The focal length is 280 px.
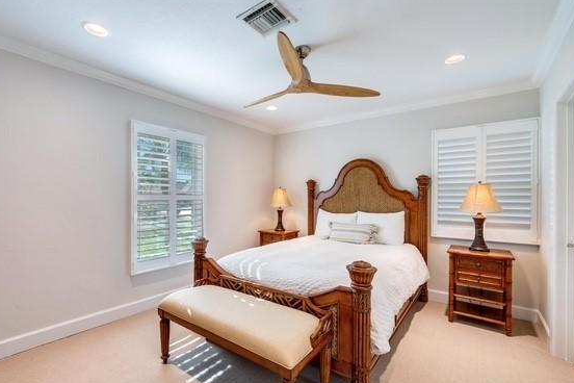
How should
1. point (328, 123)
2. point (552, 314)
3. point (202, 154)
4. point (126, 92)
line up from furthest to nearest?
point (328, 123) > point (202, 154) > point (126, 92) > point (552, 314)

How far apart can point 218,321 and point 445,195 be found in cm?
313

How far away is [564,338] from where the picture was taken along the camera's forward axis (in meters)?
2.37

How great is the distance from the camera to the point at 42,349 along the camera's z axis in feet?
7.36

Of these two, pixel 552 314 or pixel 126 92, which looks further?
pixel 126 92

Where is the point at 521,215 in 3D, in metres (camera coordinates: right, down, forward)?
(2.55, 0.28, 3.19)

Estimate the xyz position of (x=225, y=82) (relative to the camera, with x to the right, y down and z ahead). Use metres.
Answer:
(-0.70, -1.21, 3.09)

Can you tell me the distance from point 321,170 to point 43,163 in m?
3.56

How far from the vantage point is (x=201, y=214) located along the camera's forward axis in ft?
12.5

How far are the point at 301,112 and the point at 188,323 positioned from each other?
3.23 m

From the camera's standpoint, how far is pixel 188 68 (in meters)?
2.73

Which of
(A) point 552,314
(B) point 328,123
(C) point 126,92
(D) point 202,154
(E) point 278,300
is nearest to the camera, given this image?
(E) point 278,300

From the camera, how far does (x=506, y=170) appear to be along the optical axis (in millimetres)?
3276

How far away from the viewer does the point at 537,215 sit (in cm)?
312

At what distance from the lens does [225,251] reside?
415 centimetres

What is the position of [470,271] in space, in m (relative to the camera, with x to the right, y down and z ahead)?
(1.90, 0.84, 2.99)

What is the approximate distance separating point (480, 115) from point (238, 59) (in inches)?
114

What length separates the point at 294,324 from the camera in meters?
1.71

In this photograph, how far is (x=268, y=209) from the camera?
5.06 metres

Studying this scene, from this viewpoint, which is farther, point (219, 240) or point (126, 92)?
point (219, 240)

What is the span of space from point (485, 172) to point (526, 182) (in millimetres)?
381

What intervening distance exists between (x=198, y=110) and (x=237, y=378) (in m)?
3.21
